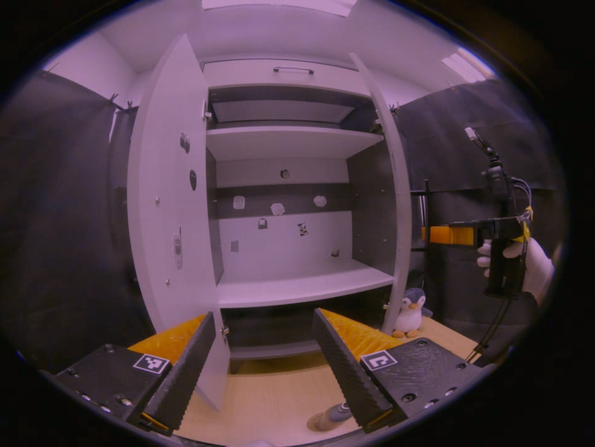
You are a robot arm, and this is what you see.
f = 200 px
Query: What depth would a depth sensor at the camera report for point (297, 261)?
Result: 706 mm.
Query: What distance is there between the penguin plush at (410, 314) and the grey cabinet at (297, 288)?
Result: 516 mm.
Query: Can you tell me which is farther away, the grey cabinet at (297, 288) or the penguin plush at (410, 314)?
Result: The penguin plush.
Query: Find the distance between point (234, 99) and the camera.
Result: 435 mm.
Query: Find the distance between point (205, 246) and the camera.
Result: 338 mm.
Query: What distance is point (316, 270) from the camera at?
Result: 632 mm.
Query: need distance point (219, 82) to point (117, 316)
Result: 1093 mm.
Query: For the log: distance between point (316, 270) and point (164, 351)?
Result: 583 mm.
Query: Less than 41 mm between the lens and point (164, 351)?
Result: No.
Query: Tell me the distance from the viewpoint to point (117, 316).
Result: 514 mm.
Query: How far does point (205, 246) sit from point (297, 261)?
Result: 420 mm.
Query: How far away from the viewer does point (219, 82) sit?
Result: 343 mm.
